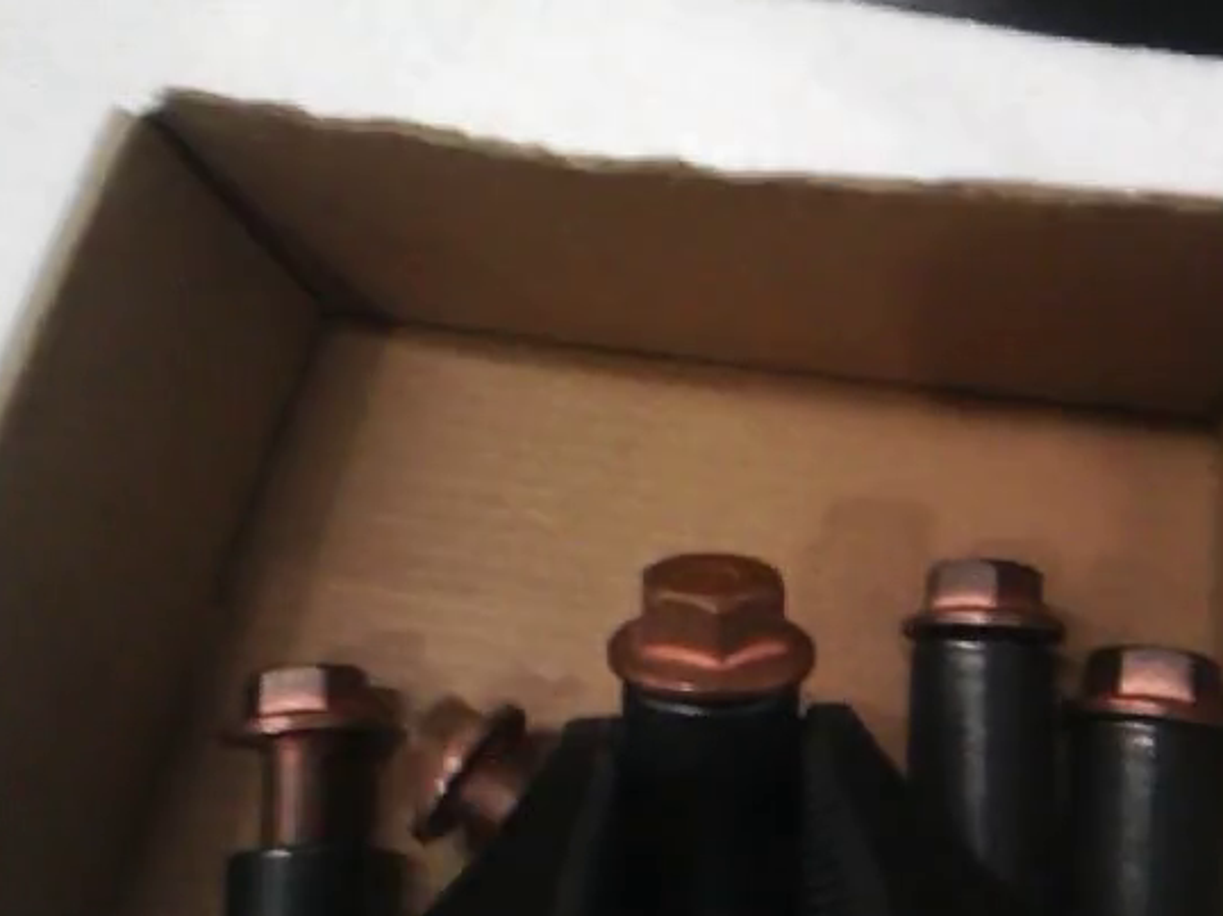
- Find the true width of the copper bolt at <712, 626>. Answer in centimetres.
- Edge to edge, the copper bolt at <712, 626> spans 1.7 centimetres.
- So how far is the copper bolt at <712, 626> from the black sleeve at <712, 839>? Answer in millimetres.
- The distance from the copper bolt at <712, 626> to the black sleeve at <712, 839> is 20 millimetres.
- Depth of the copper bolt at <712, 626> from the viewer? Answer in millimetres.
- The camera sees the copper bolt at <712, 626> at a depth of 96 millimetres.
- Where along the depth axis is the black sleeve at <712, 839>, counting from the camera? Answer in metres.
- The range from the camera to the black sleeve at <712, 839> is 0.100 metres.
